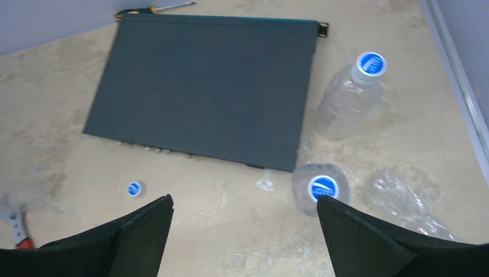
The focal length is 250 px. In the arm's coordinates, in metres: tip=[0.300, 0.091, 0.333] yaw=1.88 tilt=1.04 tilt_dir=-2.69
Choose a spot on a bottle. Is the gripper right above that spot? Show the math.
Bottle: at (352, 98)
Spot straight below the gripper: (286, 212)
Gap right in the image ≈ 0.098 m
Gap up in the image ≈ 0.130 m
Image right, in the arm's axes = (cos(yaw), sin(yaw)) = (cos(1.88), sin(1.88)) = (-0.304, 0.953)
Image up, in the arm's axes = (-sin(yaw), cos(yaw)) = (-0.953, -0.304)
Move = gap right × image right + gap up × image up = 0.098 × (-0.304, 0.953) + 0.130 × (-0.953, -0.304) = (-0.154, 0.054) m
New position = tip + move = (0.300, 0.091) + (-0.154, 0.054) = (0.146, 0.145) m
Distance to move = √((-0.154)² + 0.054²) = 0.163 m
Lined up (within 0.02 m)? 0.163 ≥ 0.02, so no
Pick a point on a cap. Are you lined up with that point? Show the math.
Cap: at (369, 67)
Spot straight below the gripper: (286, 212)
Gap right in the image ≈ 0.110 m
Gap up in the image ≈ 0.142 m
Image right, in the arm's axes = (cos(yaw), sin(yaw)) = (cos(1.88), sin(1.88)) = (-0.304, 0.953)
Image up, in the arm's axes = (-sin(yaw), cos(yaw)) = (-0.953, -0.304)
Move = gap right × image right + gap up × image up = 0.110 × (-0.304, 0.953) + 0.142 × (-0.953, -0.304) = (-0.169, 0.062) m
New position = tip + move = (0.300, 0.091) + (-0.169, 0.062) = (0.131, 0.153) m
Distance to move = √((-0.169)² + 0.062²) = 0.180 m
Lined up (within 0.02 m)? 0.180 ≥ 0.02, so no
